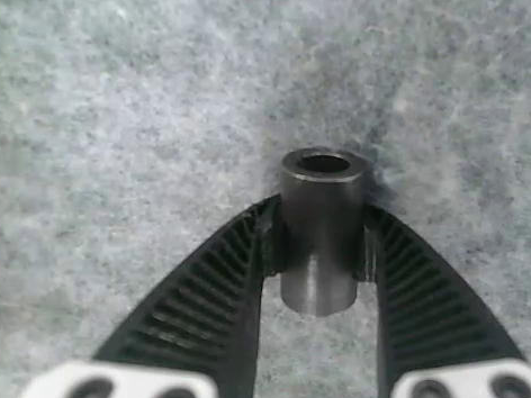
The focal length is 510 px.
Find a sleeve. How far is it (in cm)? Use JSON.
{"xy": [318, 252], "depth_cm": 11.1}
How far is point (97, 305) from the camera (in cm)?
13.8
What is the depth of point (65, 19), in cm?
11.4
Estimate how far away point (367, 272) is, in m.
0.114
